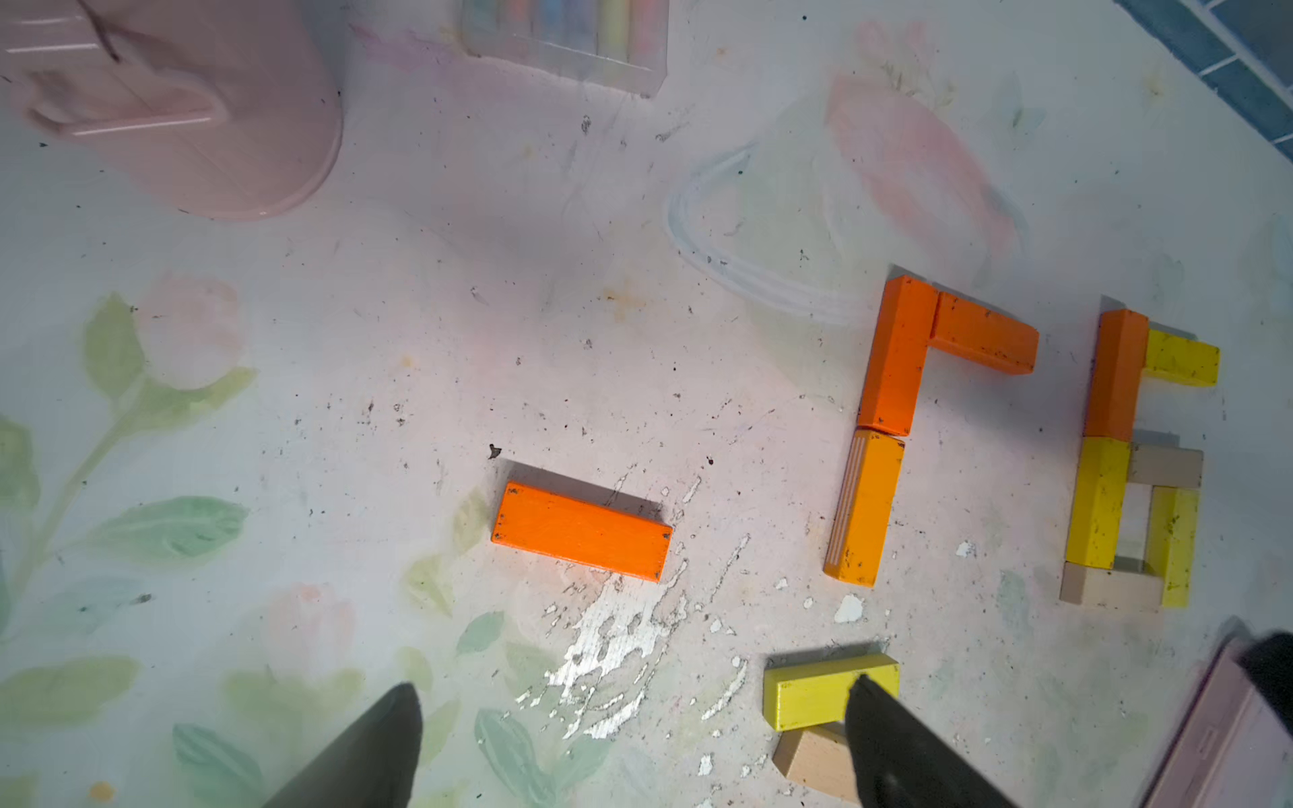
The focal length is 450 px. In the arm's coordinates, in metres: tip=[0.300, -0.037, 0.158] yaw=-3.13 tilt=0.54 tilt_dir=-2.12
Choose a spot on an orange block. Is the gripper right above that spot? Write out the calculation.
Orange block: at (545, 523)
Where the gripper would land: (550, 537)
Gap right in the picture ≈ -0.002 m
Gap up in the picture ≈ 0.007 m
Picture right, in the arm's axes = (cos(yaw), sin(yaw)) = (cos(-3.13), sin(-3.13)) = (-1.000, -0.012)
Picture up, in the arm's axes = (-sin(yaw), cos(yaw)) = (0.012, -1.000)
Move = gap right × picture right + gap up × picture up = -0.002 × (-1.000, -0.012) + 0.007 × (0.012, -1.000) = (0.002, -0.007) m
Target = tip + move = (0.300, -0.037) + (0.002, -0.007) = (0.302, -0.044) m
Distance to move = √(0.002² + (-0.007)²) = 0.007 m
Lined up (within 0.02 m)? 0.007 < 0.02, so yes
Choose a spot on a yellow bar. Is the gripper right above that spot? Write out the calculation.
Yellow bar: at (805, 691)
Where the gripper would land: (550, 537)
Gap right in the picture ≈ 0.149 m
Gap up in the picture ≈ -0.096 m
Picture right, in the arm's axes = (cos(yaw), sin(yaw)) = (cos(-3.13), sin(-3.13)) = (-1.000, -0.012)
Picture up, in the arm's axes = (-sin(yaw), cos(yaw)) = (0.012, -1.000)
Move = gap right × picture right + gap up × picture up = 0.149 × (-1.000, -0.012) + (-0.096) × (0.012, -1.000) = (-0.150, 0.094) m
Target = tip + move = (0.300, -0.037) + (-0.150, 0.094) = (0.150, 0.057) m
Distance to move = √((-0.150)² + 0.094²) = 0.177 m
Lined up (within 0.02 m)? 0.177 ≥ 0.02, so no
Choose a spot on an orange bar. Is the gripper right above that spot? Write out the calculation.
Orange bar: at (976, 334)
Where the gripper would land: (550, 537)
Gap right in the picture ≈ 0.273 m
Gap up in the picture ≈ 0.105 m
Picture right, in the arm's axes = (cos(yaw), sin(yaw)) = (cos(-3.13), sin(-3.13)) = (-1.000, -0.012)
Picture up, in the arm's axes = (-sin(yaw), cos(yaw)) = (0.012, -1.000)
Move = gap right × picture right + gap up × picture up = 0.273 × (-1.000, -0.012) + 0.105 × (0.012, -1.000) = (-0.272, -0.108) m
Target = tip + move = (0.300, -0.037) + (-0.272, -0.108) = (0.028, -0.145) m
Distance to move = √((-0.272)² + (-0.108)²) = 0.293 m
Lined up (within 0.02 m)? 0.293 ≥ 0.02, so no
